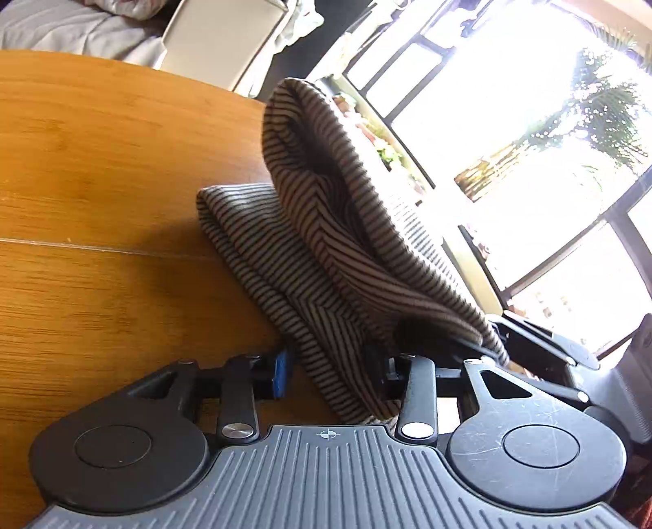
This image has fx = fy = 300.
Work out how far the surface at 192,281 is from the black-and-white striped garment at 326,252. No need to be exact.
3 inches
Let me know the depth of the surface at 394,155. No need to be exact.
91 inches
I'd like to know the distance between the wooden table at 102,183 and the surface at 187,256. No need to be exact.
3 inches
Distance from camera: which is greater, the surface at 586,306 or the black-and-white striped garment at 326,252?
the surface at 586,306
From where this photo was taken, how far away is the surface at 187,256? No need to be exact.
6 inches
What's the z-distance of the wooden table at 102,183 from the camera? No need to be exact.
6 inches
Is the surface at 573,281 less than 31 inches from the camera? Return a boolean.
false
